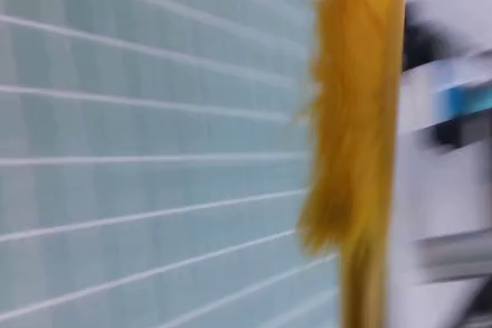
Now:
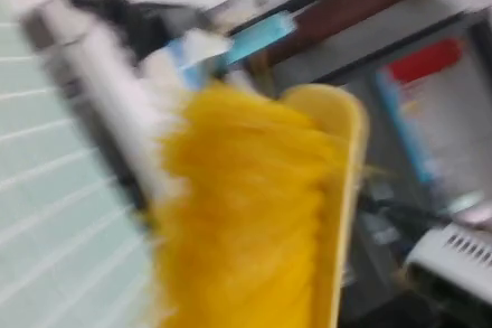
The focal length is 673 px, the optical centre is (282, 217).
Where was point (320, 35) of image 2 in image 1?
out of view
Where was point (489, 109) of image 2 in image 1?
out of view
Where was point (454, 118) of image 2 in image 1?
out of view
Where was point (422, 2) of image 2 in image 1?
out of view
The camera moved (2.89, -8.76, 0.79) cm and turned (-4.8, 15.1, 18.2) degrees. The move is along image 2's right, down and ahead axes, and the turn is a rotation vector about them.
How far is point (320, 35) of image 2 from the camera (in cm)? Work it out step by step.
In image 1: out of view, so can't triangulate
Depth by eye ≈ 276.5 cm
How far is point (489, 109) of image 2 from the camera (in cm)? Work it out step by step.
In image 1: out of view, so can't triangulate
Depth by eye ≈ 275.7 cm
